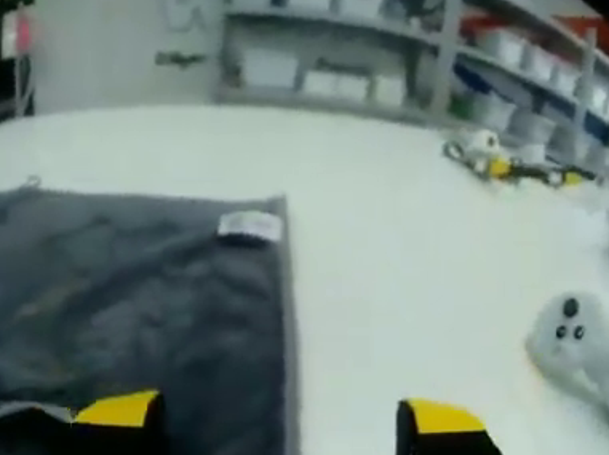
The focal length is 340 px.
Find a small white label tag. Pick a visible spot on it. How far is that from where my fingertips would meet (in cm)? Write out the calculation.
Where the fingertips would meet: pixel (300, 384), depth ≈ 12.8 cm
Small white label tag: pixel (250, 224), depth ≈ 28.2 cm
Ahead = object depth - fingertip depth = 28.2 - 12.8 = 15.4 cm
Right of the fingertips ≈ -2.9 cm
Down from the fingertips ≈ -7.4 cm
Straight-line distance = √(ahead² + right² + down²) = √(15.4² + (-2.9)² + (-7.4)²) = 17.3 cm
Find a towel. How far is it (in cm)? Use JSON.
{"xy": [58, 310], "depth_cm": 19.0}
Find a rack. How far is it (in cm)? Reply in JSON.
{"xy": [408, 8], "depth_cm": 209.1}
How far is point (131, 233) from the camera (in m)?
0.28
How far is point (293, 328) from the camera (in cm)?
20.1
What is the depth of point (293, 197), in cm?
37.7
